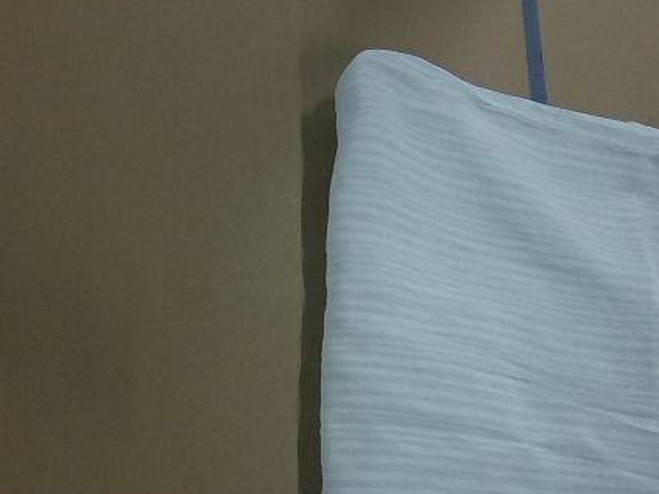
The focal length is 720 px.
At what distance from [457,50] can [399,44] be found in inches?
1.29

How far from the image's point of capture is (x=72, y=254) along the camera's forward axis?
0.906 feet

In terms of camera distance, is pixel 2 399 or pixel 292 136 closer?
pixel 2 399

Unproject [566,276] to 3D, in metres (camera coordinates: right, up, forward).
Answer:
(0.114, -0.015, 0.358)

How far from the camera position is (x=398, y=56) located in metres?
0.336

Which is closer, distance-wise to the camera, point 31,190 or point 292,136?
point 31,190

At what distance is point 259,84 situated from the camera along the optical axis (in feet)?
1.094

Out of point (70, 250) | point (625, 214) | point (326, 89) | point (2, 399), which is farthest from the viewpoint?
point (625, 214)

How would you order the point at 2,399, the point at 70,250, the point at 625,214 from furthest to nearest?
1. the point at 625,214
2. the point at 70,250
3. the point at 2,399

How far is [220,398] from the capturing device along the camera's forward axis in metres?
0.277

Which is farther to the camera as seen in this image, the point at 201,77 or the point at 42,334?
the point at 201,77

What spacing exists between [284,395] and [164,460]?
0.054m

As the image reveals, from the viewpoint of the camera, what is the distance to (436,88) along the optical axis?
34.4 centimetres

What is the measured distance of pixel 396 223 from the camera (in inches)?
12.54

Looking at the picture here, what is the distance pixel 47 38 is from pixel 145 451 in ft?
0.577

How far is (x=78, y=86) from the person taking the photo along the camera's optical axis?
0.987ft

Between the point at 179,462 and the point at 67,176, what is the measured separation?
121mm

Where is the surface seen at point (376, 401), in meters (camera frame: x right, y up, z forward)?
(0.019, -0.063, 0.295)

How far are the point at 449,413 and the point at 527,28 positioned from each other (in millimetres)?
217

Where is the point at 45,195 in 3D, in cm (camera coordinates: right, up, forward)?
(-11.1, 2.0, 28.0)

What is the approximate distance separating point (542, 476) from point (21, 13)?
296mm

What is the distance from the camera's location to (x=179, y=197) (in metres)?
0.300

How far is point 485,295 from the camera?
33.7 centimetres
